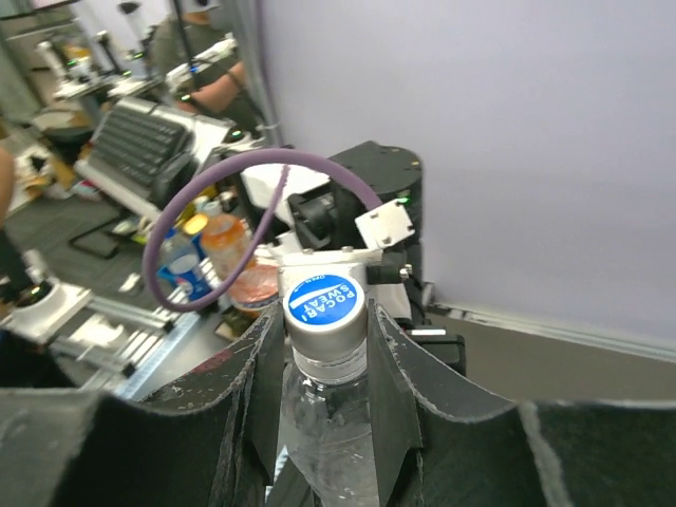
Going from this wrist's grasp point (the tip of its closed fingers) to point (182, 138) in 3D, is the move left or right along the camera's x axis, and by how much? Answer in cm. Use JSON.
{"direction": "left", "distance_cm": 25.9}

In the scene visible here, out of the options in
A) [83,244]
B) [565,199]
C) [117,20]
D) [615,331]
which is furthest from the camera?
[117,20]

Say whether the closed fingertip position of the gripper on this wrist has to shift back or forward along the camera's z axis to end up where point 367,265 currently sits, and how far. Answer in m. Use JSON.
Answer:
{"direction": "forward", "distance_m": 0.037}

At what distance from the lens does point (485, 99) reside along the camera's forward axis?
1.956 feet

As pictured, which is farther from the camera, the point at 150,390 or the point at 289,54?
the point at 150,390

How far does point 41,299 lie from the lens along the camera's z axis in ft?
3.042

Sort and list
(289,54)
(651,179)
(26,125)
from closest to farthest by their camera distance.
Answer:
1. (651,179)
2. (289,54)
3. (26,125)

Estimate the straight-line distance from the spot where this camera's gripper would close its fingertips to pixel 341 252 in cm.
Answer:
5.3

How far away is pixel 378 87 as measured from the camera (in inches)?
25.77

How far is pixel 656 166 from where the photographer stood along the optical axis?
0.556m

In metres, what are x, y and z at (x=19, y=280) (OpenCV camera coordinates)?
(-0.711, 0.052, 0.913)

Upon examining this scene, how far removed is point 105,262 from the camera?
2555 millimetres

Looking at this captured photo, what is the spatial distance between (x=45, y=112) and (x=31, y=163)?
114.9 cm

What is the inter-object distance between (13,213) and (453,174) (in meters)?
3.903

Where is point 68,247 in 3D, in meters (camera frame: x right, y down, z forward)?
(-1.827, -0.063, 2.775)

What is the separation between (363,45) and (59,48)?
306.3cm

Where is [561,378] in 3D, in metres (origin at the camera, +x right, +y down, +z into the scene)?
(0.366, 0.199, 0.671)

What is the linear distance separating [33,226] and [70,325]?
2.765m

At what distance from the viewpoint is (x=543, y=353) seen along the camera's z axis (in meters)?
0.712

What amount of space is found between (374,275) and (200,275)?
2.414 ft

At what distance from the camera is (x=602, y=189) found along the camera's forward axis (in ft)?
1.993

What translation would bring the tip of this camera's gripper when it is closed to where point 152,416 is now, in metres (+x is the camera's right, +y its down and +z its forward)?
(-0.011, -0.007, -0.116)

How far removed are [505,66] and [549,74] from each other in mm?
58

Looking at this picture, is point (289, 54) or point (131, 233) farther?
point (131, 233)

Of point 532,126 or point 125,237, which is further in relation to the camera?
point 125,237

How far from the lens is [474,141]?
0.643 metres

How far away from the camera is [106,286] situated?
235.9 cm
